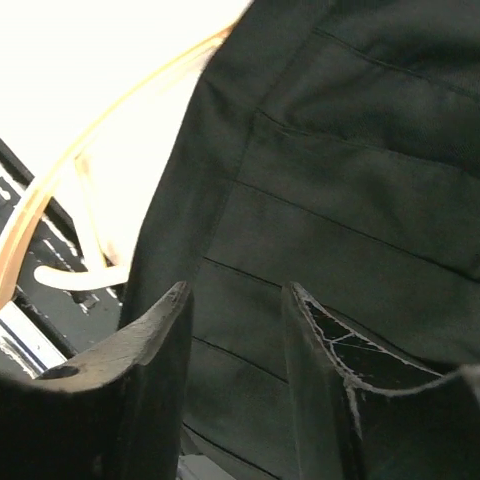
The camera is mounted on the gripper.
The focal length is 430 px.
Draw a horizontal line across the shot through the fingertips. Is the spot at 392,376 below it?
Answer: Yes.
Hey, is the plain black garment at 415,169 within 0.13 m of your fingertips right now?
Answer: Yes.
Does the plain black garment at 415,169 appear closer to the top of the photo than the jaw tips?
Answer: Yes.
